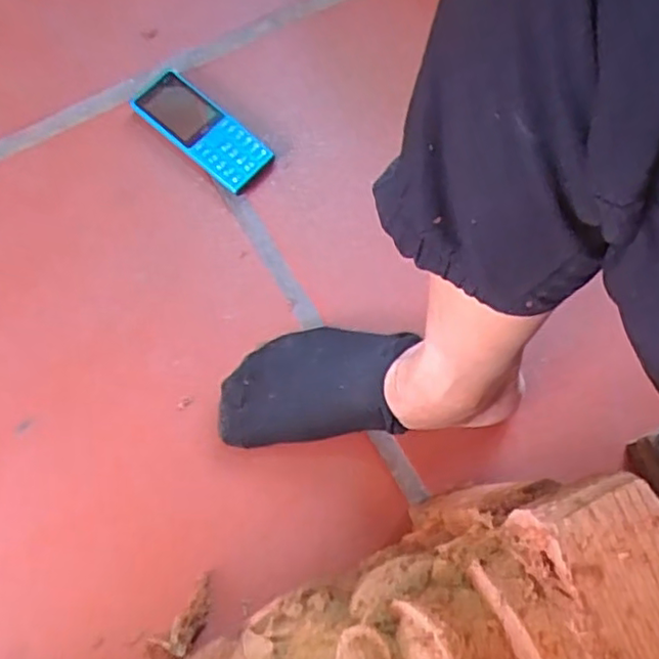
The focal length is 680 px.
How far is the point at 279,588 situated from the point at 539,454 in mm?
235

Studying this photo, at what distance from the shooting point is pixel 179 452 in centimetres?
52.7

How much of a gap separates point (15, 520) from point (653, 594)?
17.50 inches

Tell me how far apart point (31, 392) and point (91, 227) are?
147 mm

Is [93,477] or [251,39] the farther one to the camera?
[251,39]

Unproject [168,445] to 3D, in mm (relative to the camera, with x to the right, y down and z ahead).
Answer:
(-125, 90, 528)

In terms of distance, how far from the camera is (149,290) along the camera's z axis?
57.0 centimetres

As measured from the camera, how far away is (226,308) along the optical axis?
1.853 feet

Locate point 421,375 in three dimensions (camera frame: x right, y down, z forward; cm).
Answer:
(6.2, 3.1, 46.2)

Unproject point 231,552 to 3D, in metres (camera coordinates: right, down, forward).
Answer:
(-0.073, 0.167, 0.510)

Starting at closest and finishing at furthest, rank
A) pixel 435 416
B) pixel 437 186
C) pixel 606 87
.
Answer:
pixel 606 87
pixel 437 186
pixel 435 416

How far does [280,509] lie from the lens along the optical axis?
52.4cm

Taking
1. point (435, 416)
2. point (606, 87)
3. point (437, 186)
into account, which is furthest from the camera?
point (435, 416)

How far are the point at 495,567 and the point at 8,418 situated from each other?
0.41 metres

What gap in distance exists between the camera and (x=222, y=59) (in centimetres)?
62.3

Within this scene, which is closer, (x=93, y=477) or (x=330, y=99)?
(x=93, y=477)

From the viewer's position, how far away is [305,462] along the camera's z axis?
533 millimetres

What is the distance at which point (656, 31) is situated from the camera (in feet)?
0.50

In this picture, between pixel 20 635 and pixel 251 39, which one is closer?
pixel 20 635

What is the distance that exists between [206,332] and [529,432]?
0.911 ft

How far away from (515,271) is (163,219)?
0.38 metres

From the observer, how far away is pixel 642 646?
23.1 cm

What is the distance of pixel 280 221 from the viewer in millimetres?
582
